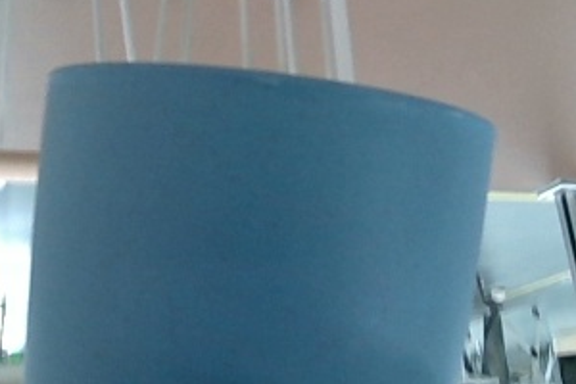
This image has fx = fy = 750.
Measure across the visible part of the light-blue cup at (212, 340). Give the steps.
Real span ~ 6.3 cm
Edge pixels: (29, 329), (460, 356)
Span in the image = sqrt((460 - 29)**2 + (356 - 329)**2) = 432 px
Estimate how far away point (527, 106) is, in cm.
73.3
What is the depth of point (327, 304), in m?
0.095
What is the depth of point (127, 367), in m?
0.096
